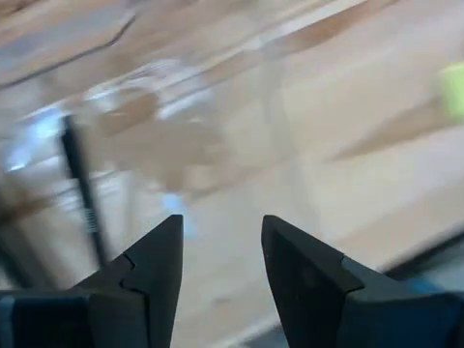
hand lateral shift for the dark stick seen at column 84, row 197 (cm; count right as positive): -9
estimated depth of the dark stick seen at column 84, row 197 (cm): 23
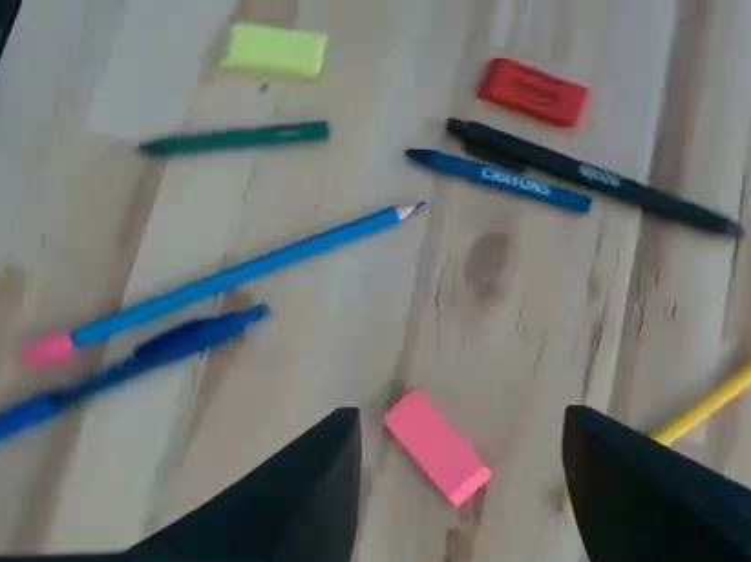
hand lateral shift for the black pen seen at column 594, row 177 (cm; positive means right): 7
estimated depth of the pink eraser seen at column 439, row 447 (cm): 25
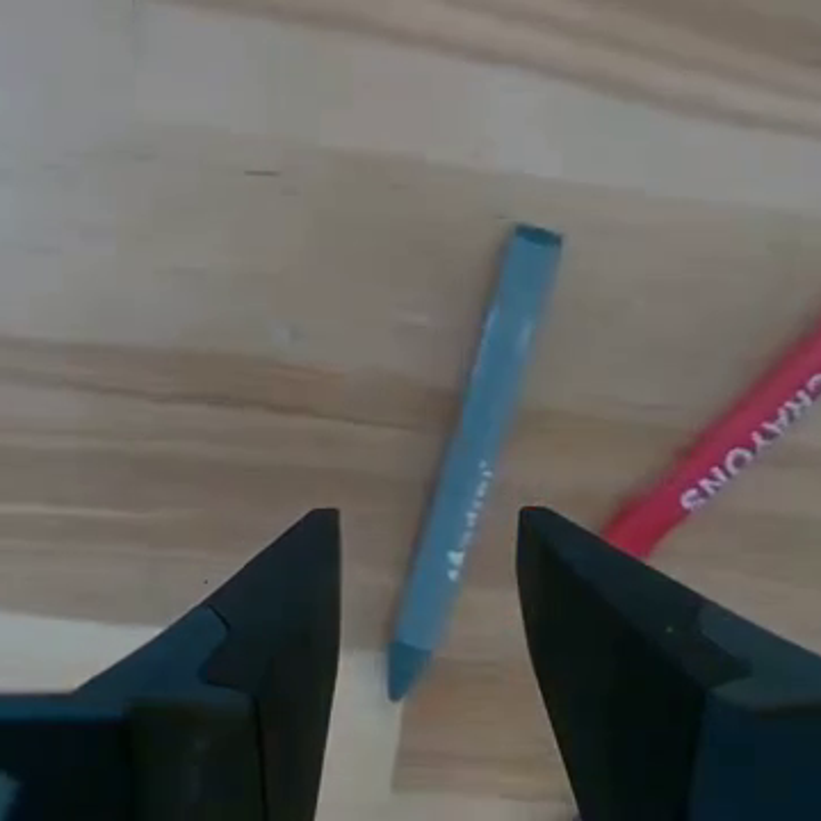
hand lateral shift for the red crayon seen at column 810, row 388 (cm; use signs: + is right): 6
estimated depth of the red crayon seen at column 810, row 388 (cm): 12
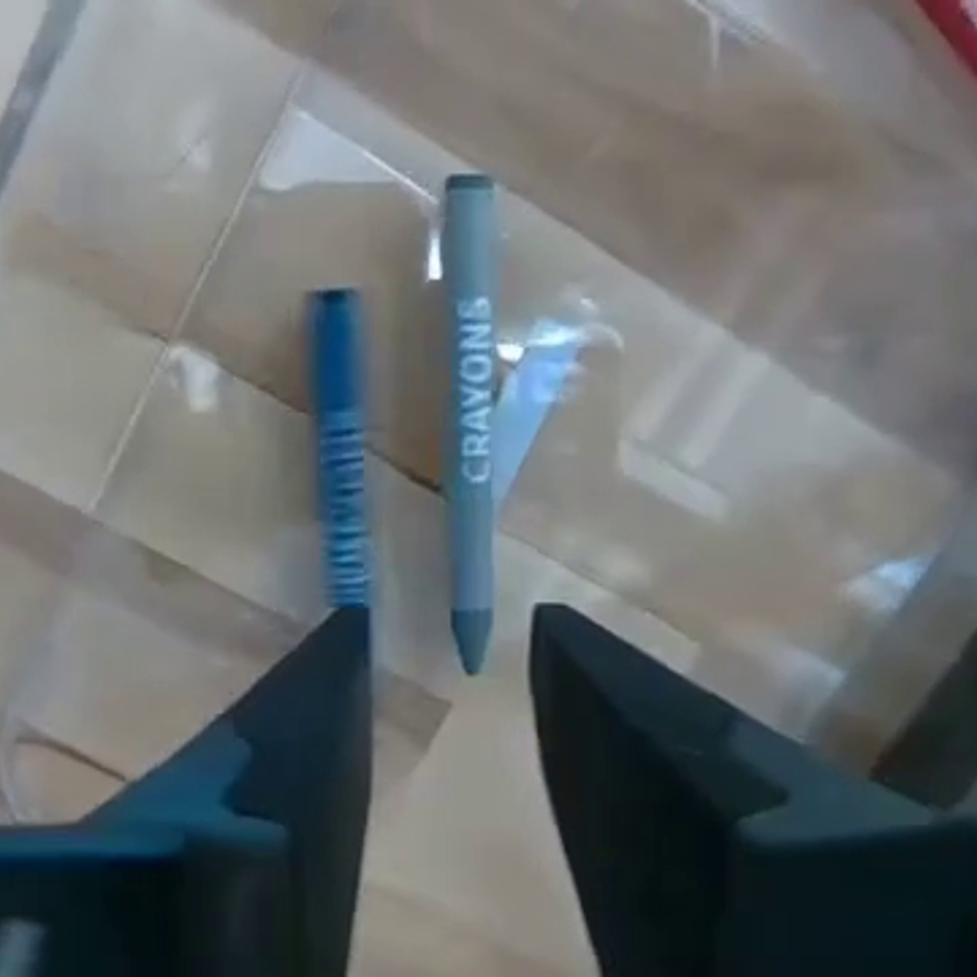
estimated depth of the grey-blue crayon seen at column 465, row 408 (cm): 16
